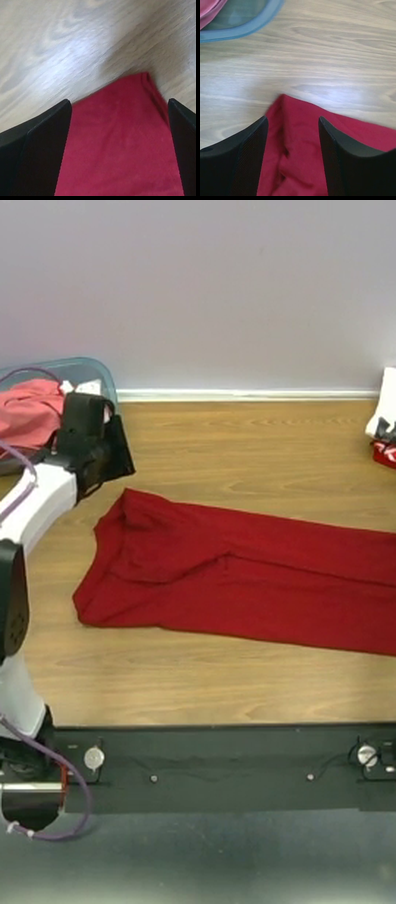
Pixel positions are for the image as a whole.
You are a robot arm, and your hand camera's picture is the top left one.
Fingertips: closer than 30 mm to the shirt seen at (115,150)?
no
